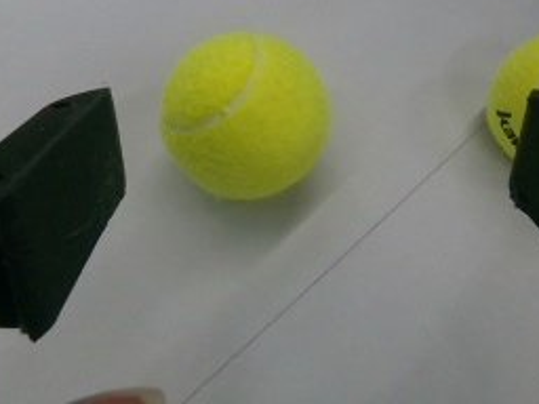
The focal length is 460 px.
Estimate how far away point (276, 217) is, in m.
0.199
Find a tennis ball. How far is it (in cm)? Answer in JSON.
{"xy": [243, 123], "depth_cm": 15.4}
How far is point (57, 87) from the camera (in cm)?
22.0
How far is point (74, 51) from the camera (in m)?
0.231
